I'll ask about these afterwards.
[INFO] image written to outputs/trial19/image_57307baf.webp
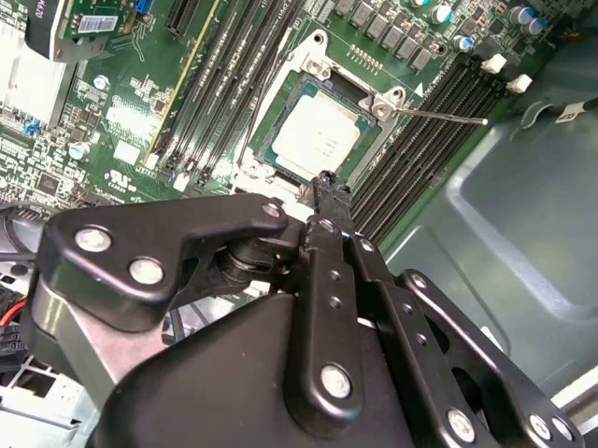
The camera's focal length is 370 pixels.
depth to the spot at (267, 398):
0.062 metres
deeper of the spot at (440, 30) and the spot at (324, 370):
the spot at (440, 30)
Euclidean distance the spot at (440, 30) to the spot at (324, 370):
0.203 metres
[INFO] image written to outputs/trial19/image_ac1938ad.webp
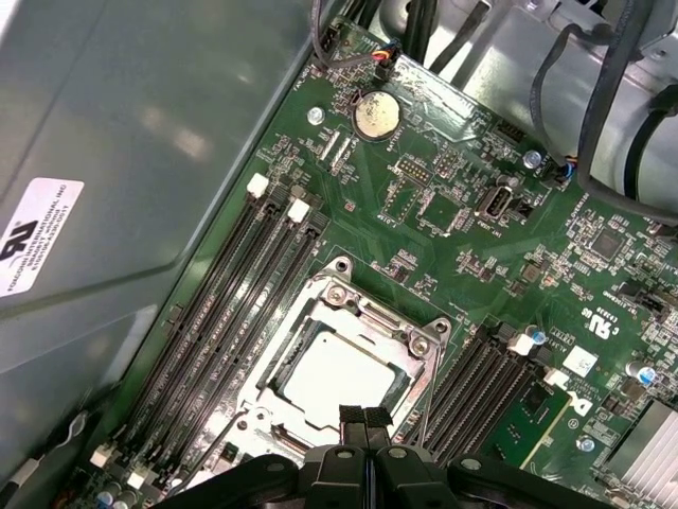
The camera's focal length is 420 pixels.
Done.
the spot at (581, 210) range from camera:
0.193 metres
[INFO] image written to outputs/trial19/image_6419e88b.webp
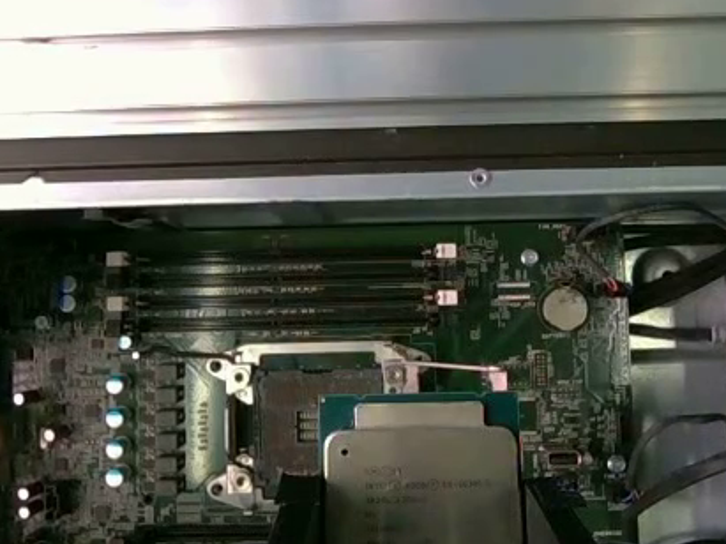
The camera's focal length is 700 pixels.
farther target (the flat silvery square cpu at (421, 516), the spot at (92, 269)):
the spot at (92, 269)
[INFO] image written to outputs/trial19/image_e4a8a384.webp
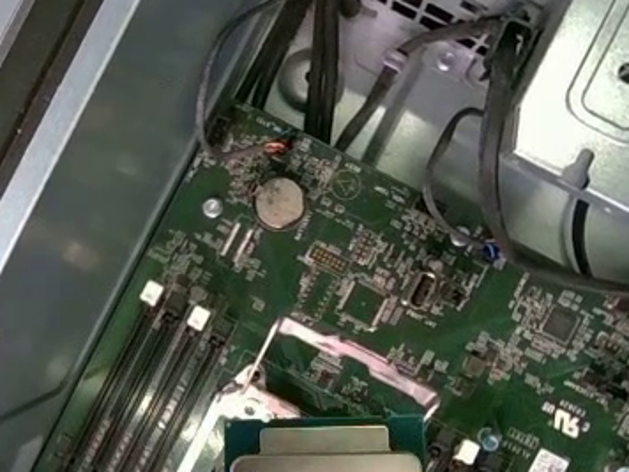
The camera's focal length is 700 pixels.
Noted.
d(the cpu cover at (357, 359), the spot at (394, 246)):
0.048 metres
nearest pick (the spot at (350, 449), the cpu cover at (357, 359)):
the spot at (350, 449)
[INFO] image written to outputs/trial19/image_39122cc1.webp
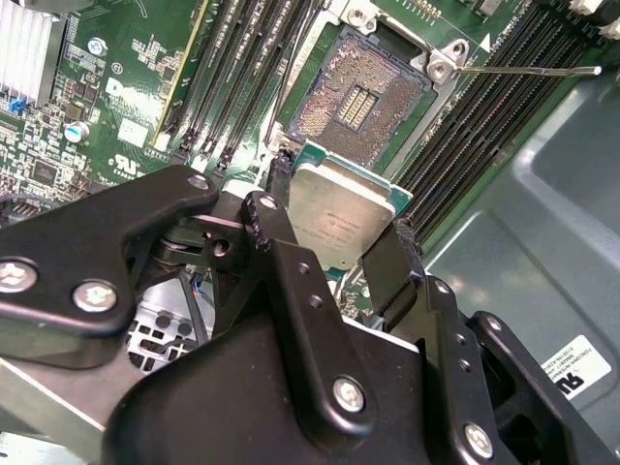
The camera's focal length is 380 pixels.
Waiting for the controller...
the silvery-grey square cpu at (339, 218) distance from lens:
0.148 metres
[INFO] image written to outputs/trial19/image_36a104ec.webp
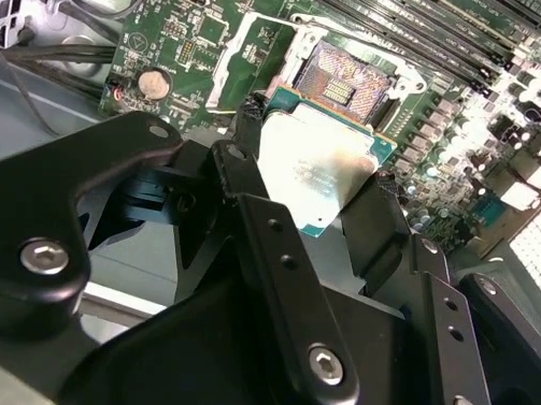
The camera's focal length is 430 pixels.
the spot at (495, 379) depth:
0.100 metres
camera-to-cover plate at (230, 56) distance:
0.274 metres
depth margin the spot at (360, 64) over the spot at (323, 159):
0.122 metres
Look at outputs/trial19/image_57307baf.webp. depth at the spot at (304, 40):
0.200 metres
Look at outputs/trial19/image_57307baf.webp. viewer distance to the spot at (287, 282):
0.111 metres
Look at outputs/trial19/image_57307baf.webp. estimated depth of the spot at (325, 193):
0.154 metres
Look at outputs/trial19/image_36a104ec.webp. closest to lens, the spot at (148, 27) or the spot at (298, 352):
the spot at (298, 352)
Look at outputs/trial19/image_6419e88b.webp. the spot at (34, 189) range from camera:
0.181 metres
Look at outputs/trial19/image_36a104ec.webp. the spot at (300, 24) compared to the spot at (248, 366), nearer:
the spot at (248, 366)
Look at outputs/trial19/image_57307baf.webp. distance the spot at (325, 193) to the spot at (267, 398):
0.103 metres
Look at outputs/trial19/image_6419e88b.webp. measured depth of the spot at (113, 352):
0.329 metres
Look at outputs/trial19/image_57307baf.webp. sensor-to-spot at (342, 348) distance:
0.071 metres
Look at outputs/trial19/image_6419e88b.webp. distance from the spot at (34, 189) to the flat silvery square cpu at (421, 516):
0.125 metres
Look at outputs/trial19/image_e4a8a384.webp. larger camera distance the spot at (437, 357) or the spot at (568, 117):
the spot at (437, 357)
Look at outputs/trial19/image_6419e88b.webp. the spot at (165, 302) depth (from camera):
0.328 metres
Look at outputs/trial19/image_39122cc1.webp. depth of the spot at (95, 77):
0.184 metres
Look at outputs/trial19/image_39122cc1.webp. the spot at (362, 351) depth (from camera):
0.084 metres
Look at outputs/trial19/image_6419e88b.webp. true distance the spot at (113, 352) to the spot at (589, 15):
0.280 metres
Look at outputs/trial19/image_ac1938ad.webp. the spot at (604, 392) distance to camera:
0.202 metres
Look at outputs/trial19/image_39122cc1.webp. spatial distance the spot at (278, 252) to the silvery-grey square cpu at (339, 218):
0.064 metres
